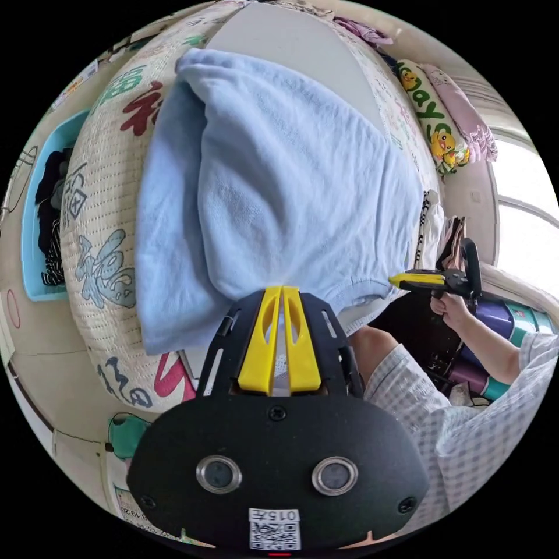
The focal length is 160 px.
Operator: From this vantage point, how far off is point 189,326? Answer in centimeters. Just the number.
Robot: 15.7
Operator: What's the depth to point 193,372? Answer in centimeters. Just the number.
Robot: 17.5
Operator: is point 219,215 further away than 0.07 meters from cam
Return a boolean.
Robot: True
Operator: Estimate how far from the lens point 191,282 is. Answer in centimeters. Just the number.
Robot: 15.1
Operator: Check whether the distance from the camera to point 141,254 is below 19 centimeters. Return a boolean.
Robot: True
